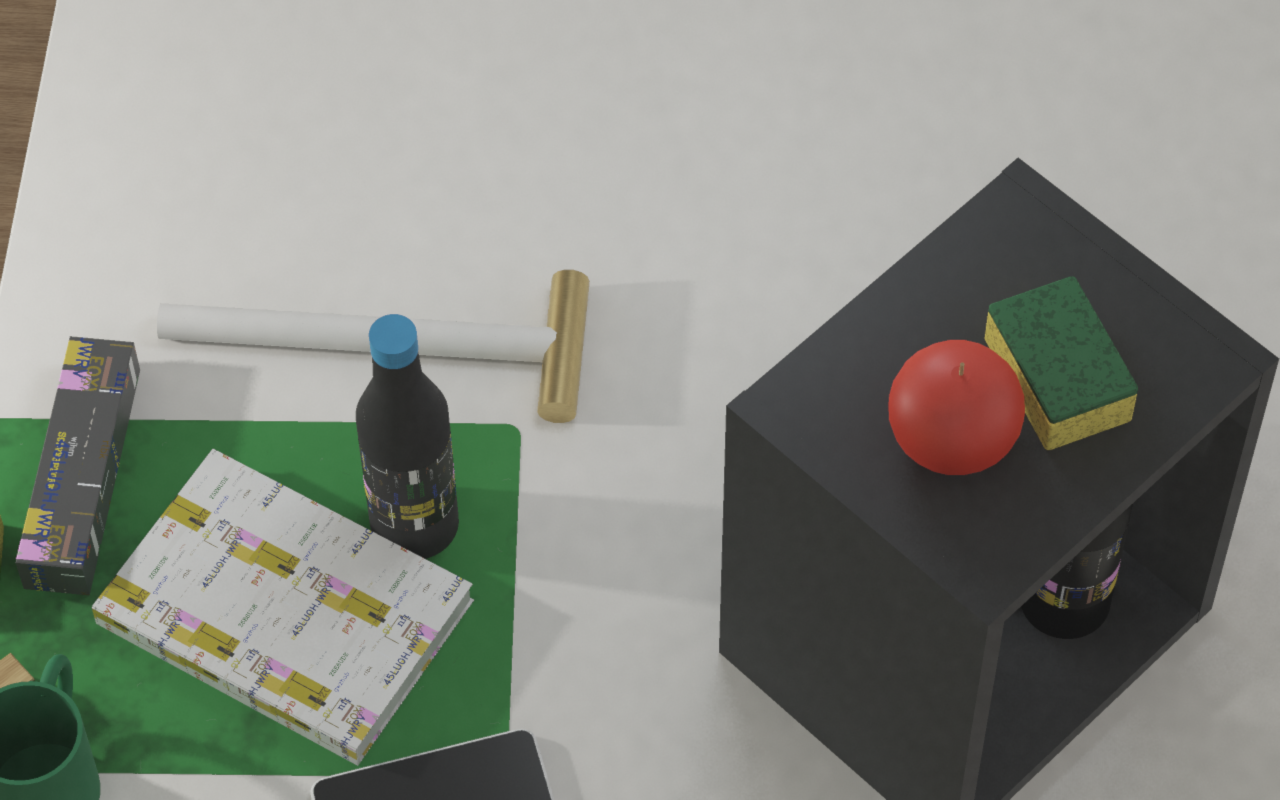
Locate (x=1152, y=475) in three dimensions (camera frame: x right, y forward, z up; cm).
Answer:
(29.8, 206.6, -4.4)

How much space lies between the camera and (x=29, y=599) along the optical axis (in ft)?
7.785

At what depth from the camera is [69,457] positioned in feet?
7.837

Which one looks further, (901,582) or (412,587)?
(412,587)

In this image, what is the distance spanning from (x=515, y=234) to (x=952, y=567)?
1.983 ft

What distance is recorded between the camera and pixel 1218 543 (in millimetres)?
2271

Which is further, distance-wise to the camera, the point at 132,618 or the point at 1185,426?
the point at 132,618

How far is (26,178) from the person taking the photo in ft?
8.393

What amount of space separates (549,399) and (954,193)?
1.131ft

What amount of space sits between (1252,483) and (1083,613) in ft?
0.613

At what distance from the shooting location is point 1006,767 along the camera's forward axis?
2.287 m

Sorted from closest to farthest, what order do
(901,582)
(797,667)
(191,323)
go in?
(901,582) < (797,667) < (191,323)

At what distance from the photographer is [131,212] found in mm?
2542

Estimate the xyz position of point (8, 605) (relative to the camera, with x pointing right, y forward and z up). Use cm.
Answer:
(-42.1, 237.1, -13.7)

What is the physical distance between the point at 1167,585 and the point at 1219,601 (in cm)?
3.9

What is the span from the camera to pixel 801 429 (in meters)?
2.082

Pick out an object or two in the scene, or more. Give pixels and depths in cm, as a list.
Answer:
- mug [45,740]: 230.7 cm
- box [78,466]: 238.5 cm

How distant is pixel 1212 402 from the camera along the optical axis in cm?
209.1
